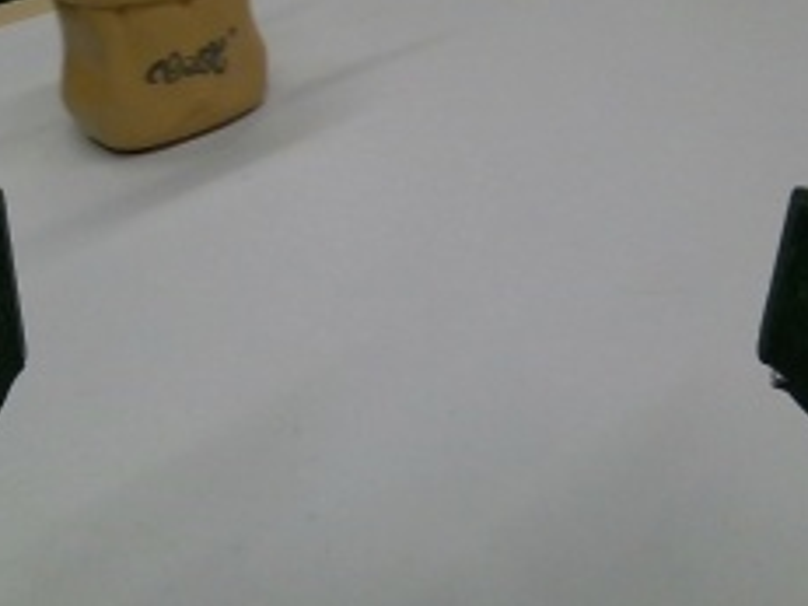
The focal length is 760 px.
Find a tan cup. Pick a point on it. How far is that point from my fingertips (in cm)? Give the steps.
Where the fingertips would meet: pixel (407, 227), depth ≈ 11.2 cm
Tan cup: pixel (162, 43), depth ≈ 27.7 cm
Forward = object depth − fingertip depth = 27.7 − 11.2 = 16.5 cm
Right of the fingertips ≈ -7.4 cm
Down from the fingertips ≈ -6.4 cm
Straight-line distance = √(forward² + right² + down²) = √(16.5² + (-7.4)² + (-6.4)²) = 19.2 cm
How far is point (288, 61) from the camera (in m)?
0.360
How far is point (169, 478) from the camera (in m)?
0.180
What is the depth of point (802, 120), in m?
0.285
